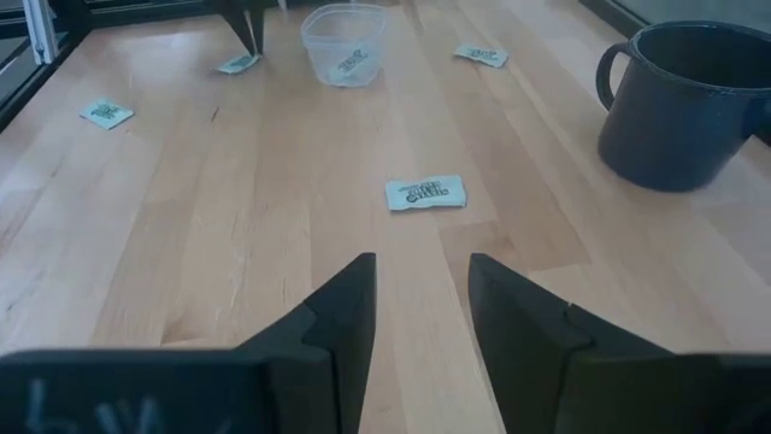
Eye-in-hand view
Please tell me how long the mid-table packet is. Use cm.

6.2

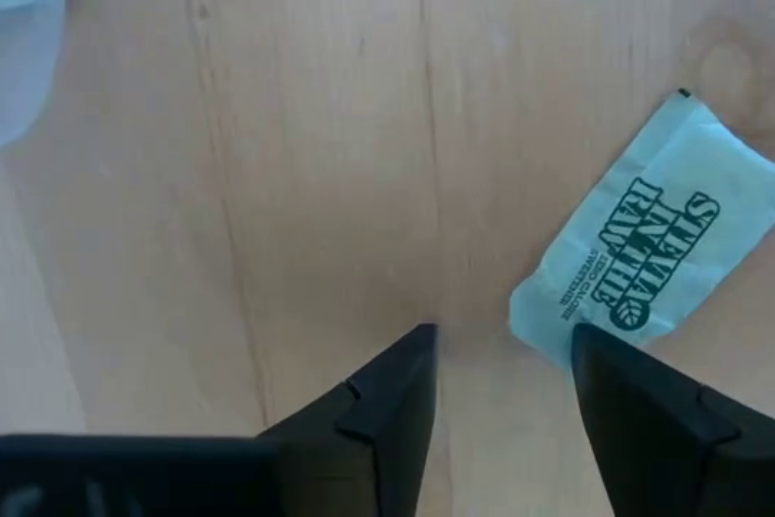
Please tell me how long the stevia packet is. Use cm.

5.9

